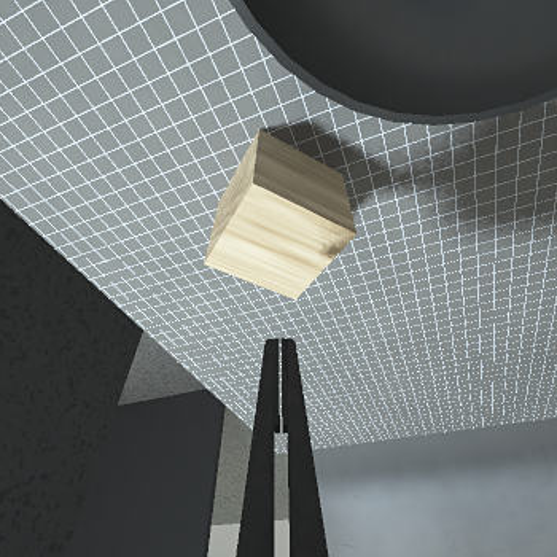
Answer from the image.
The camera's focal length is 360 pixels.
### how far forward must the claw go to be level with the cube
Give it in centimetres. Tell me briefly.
4.0 cm ahead.

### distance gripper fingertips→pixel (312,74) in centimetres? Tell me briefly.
Estimated at 8.3 cm.

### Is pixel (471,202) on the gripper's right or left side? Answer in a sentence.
I'm going with right.

